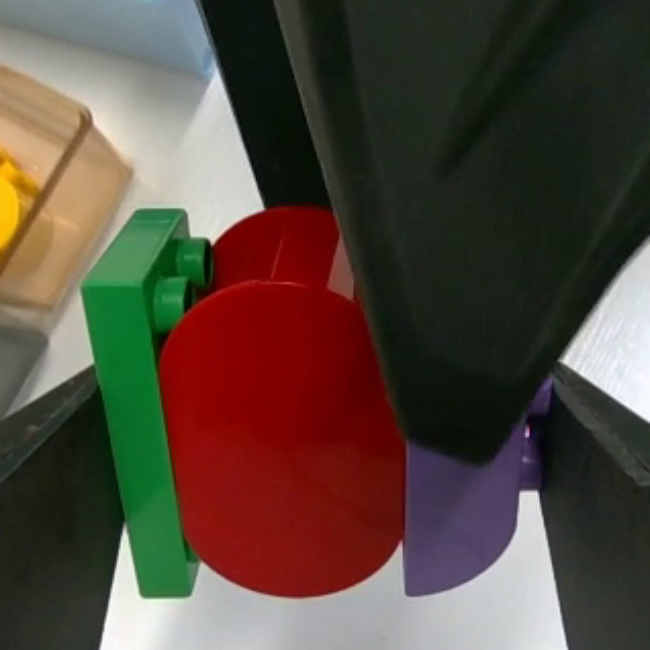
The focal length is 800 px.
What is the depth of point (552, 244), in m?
0.081
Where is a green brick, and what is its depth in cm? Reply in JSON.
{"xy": [140, 289], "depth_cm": 11.6}
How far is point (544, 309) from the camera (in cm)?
8.3
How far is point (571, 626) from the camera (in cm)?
12.0
